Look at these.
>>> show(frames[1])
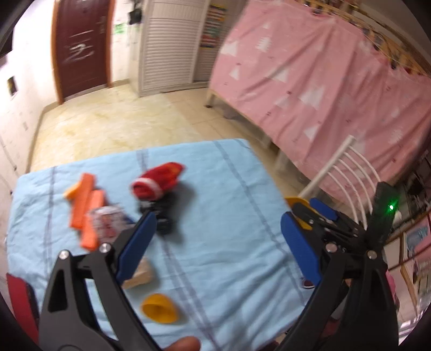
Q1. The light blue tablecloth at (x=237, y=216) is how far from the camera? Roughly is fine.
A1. Approximately 27cm.

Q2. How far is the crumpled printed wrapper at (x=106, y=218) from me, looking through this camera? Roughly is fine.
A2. Approximately 16cm.

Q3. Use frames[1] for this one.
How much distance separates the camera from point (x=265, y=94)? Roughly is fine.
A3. Around 134cm.

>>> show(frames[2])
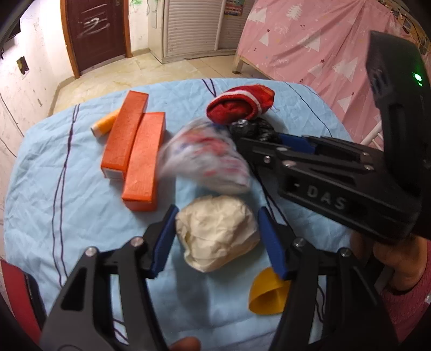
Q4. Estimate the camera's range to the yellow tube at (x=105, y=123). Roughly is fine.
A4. I'd estimate 15cm.

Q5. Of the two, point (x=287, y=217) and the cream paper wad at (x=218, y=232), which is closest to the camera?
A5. It's the cream paper wad at (x=218, y=232).

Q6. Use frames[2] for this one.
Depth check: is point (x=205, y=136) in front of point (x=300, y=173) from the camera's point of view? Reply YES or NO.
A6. NO

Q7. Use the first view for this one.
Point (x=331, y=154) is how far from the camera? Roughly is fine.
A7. 110cm from the camera.

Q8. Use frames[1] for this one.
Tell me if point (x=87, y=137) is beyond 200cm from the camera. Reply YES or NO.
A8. NO

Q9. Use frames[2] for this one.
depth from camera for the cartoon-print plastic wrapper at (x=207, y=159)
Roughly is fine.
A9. 11cm.

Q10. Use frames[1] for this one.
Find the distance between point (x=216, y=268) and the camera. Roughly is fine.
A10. 20cm from the camera.

